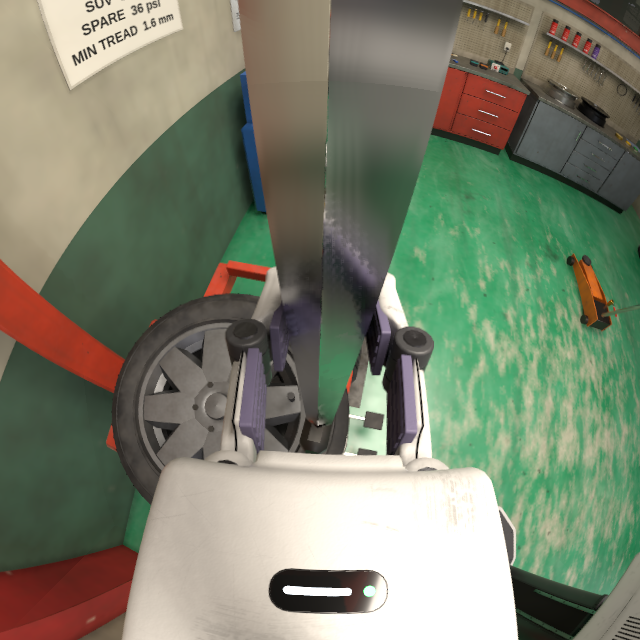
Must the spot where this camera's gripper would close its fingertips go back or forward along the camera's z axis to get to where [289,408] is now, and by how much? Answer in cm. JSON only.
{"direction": "forward", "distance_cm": 47.4}

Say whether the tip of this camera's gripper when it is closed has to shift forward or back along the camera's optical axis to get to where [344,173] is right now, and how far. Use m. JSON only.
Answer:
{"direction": "back", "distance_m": 0.091}

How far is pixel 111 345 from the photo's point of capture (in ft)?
3.208

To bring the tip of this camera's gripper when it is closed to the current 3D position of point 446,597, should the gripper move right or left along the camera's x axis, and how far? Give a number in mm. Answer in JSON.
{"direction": "right", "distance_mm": 17}

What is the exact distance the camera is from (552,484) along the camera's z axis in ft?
3.903

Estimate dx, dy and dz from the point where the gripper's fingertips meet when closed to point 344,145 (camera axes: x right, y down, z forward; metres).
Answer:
(-0.001, -0.021, -0.096)

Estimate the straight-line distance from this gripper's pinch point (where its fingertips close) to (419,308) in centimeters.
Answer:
164.7

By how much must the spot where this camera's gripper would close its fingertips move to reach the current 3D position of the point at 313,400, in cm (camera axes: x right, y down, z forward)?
(-0.9, 6.3, 7.5)

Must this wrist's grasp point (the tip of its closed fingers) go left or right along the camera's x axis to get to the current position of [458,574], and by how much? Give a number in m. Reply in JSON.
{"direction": "right", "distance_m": 0.019}

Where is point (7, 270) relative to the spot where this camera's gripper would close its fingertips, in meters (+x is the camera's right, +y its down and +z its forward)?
(-0.640, -0.095, 0.241)

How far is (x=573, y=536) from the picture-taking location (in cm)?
101.6

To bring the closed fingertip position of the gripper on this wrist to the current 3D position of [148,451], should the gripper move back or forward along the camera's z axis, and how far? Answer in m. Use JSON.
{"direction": "forward", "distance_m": 0.410}

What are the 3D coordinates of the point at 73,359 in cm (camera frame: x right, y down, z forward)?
(-65.6, 10.5, 61.8)

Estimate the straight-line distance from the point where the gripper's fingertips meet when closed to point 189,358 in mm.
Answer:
612

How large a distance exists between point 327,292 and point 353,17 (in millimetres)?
62

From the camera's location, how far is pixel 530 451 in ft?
4.236

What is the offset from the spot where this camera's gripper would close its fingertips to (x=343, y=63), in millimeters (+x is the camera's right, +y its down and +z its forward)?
(-1, -26, -108)

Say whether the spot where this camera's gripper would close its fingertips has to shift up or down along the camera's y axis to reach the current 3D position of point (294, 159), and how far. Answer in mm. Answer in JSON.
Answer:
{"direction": "up", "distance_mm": 22}

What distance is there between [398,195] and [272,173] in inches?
0.97

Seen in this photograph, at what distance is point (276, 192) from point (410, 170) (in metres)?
0.027
